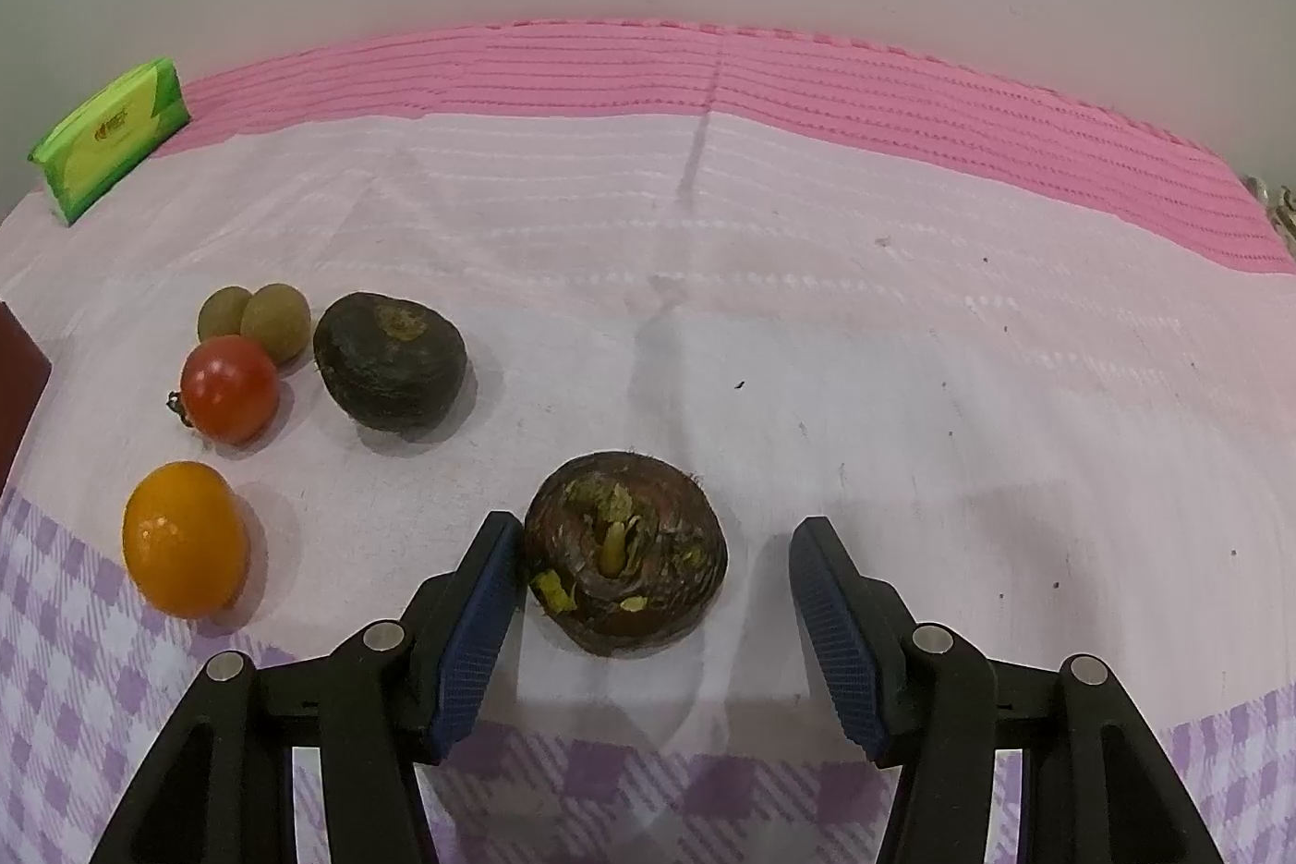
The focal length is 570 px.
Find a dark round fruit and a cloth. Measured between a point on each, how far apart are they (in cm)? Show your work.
Dark round fruit: pixel (624, 543), depth ~ 10.0 cm
Cloth: pixel (994, 326), depth ~ 16.8 cm
Gap across the image ~ 12.9 cm
Depth gap = 16.8 - 10.0 = 6.8 cm
Distance = sqrt(gap across the image**2 + depth gap**2) = sqrt(12.9**2 + 6.8**2) = 14.6 cm
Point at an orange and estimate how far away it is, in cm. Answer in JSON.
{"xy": [183, 527], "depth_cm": 8.9}
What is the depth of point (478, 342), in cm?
16.0
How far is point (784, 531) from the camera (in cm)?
12.4
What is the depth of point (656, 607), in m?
0.099
